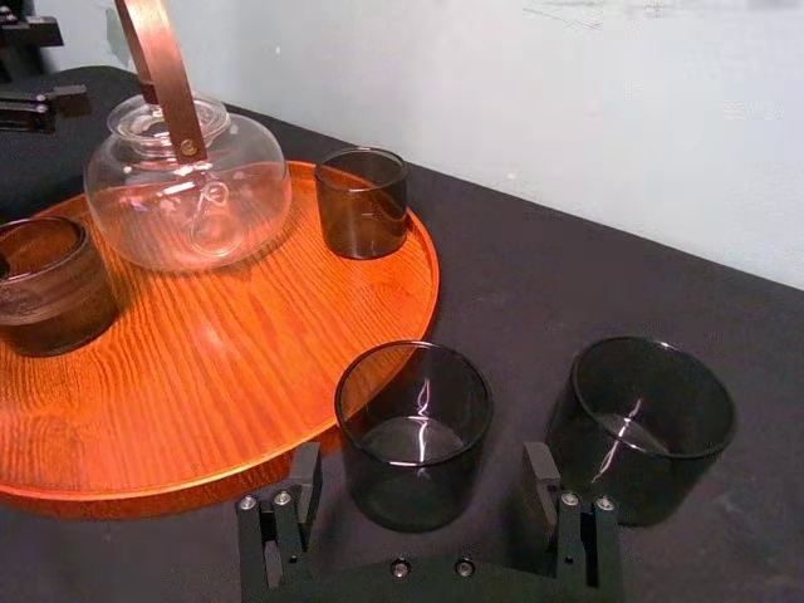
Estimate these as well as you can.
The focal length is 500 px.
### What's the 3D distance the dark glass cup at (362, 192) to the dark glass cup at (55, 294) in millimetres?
189mm

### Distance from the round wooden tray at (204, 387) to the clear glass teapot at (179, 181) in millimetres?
135mm

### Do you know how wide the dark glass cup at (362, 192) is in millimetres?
63mm

